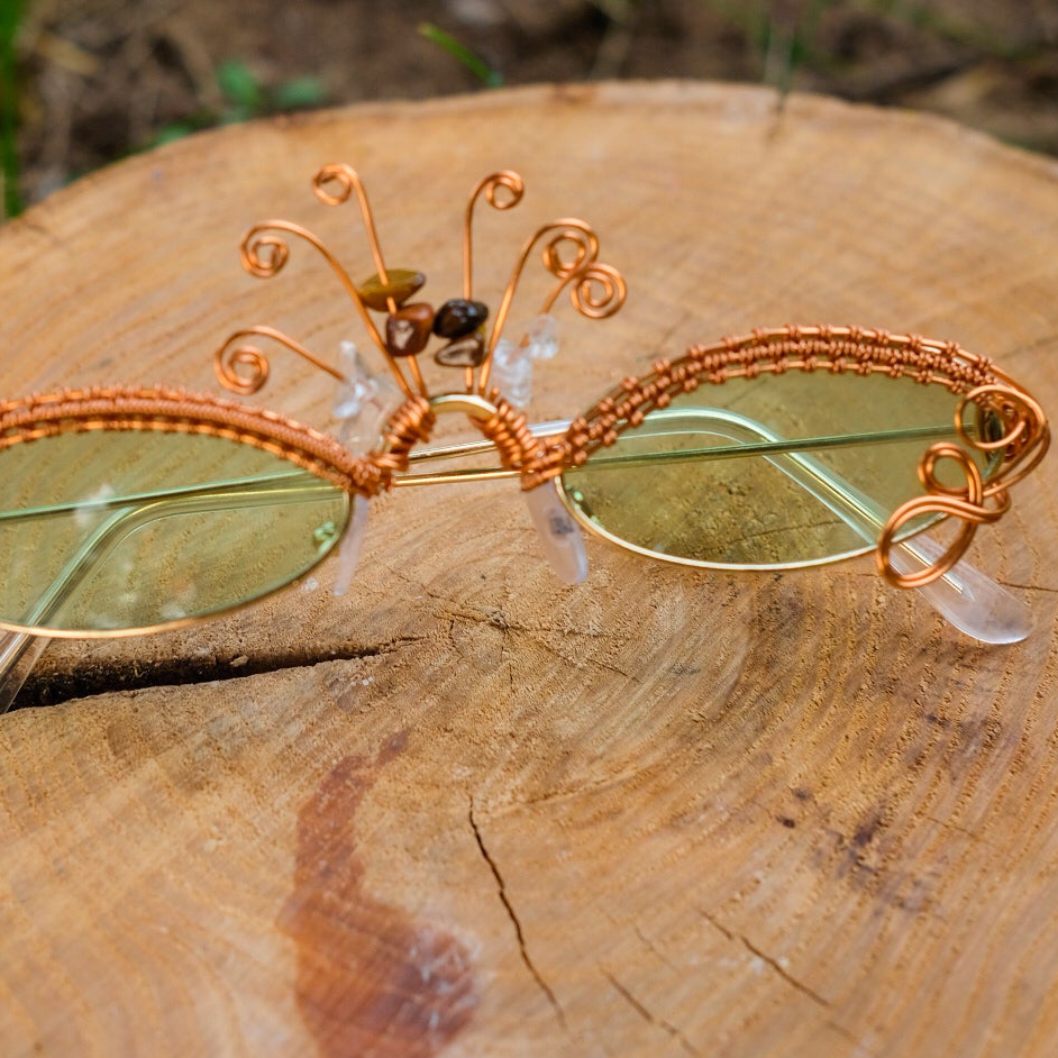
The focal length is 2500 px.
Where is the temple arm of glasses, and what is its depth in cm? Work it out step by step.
Position in the image: (856, 511)
Edges: (653, 412), (1028, 623)
Size in the image = sqrt((1028 - 653)^2 + (623 - 412)^2) = 430 px
Real size: about 5.2 cm
Depth = focal length * real size / size in the image = 2500 * 5.2 / 430 = 30.2 cm
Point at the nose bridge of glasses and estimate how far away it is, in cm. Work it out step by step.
Position in the image: (467, 448)
Edges: (394, 480), (565, 421)
Size in the image = sqrt((565 - 394)^2 + (480 - 421)^2) = 181 px
Real size: about 2.2 cm
Depth = focal length * real size / size in the image = 2500 * 2.2 / 181 = 30.4 cm
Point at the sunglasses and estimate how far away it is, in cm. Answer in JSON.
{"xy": [302, 485], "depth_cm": 30.0}
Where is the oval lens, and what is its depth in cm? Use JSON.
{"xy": [133, 529], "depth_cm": 30.1}
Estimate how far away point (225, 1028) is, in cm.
26.2
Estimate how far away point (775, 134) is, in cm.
35.0
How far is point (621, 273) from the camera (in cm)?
33.3
